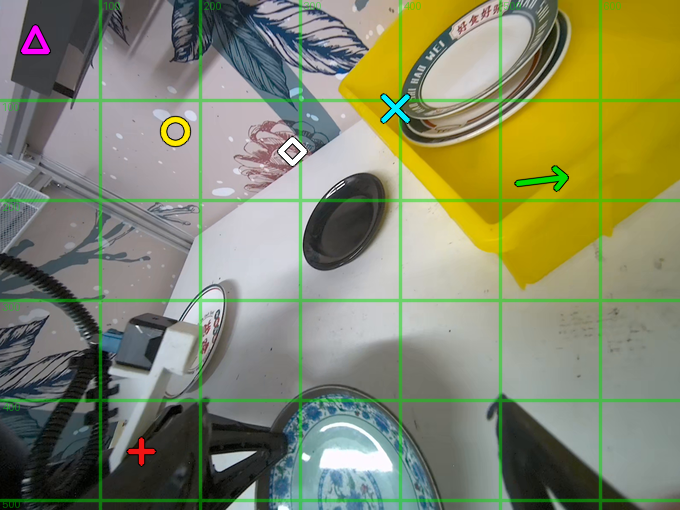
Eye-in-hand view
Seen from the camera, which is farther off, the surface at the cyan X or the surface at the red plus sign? The surface at the cyan X
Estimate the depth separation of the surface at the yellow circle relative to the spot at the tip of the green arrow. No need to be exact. Roughly 489 mm
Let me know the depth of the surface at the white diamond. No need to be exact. Roughly 639 mm
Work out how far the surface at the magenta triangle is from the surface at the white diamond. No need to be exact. Roughly 384 mm
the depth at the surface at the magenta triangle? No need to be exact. Roughly 344 mm
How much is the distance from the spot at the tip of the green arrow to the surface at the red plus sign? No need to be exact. Roughly 204 mm
